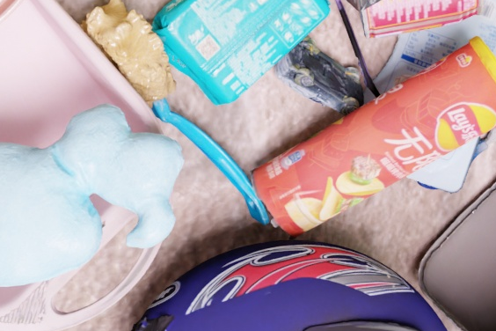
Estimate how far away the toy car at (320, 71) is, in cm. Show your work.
Edges: (286, 54), (363, 103)
Actual size: about 7.7 cm
Size in the image = sqrt((363 - 286)^2 + (103 - 54)^2) = 91 px
Focal length: about 810 px
Distance from the camera = focal length * actual size / size in the image = 810 * 7.7 / 91 = 68.5 cm
